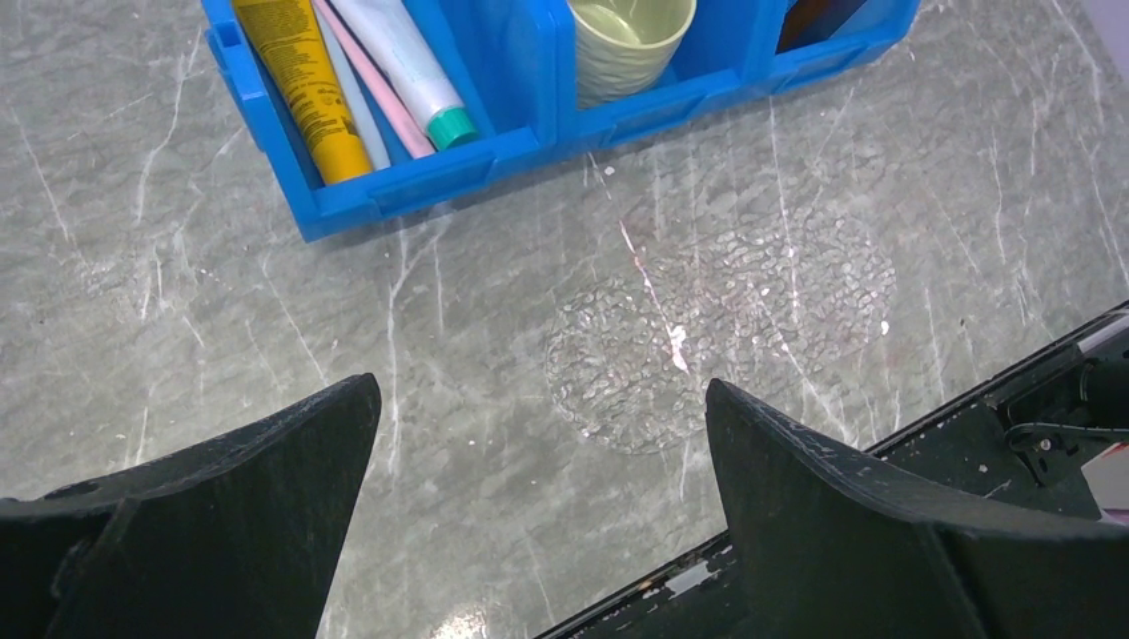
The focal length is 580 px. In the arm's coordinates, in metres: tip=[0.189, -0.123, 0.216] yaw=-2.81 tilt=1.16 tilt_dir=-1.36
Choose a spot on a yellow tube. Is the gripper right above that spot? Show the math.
Yellow tube: at (318, 109)
Going straight down, the gripper lands at: (457, 437)
Offset right in the image ≈ -0.094 m
Offset up in the image ≈ 0.181 m
Image right, in the arm's axes = (cos(yaw), sin(yaw)) = (cos(-2.81), sin(-2.81)) = (-0.946, -0.326)
Image up, in the arm's axes = (-sin(yaw), cos(yaw)) = (0.326, -0.946)
Move = offset right × image right + offset up × image up = -0.094 × (-0.946, -0.326) + 0.181 × (0.326, -0.946) = (0.148, -0.141) m
Goal = tip + move = (0.189, -0.123) + (0.148, -0.141) = (0.337, -0.264) m
Distance to move = √(0.148² + (-0.141)²) = 0.204 m
Lined up (within 0.02 m)? 0.204 ≥ 0.02, so no
